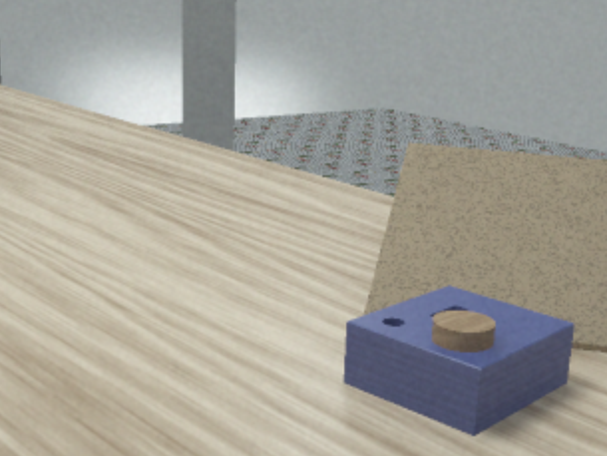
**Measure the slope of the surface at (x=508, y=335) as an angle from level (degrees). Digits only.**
0

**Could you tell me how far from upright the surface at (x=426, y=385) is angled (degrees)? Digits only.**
0

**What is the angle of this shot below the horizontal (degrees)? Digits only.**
15

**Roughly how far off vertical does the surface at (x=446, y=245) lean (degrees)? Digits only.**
65

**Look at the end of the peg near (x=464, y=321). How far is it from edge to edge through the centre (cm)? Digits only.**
2

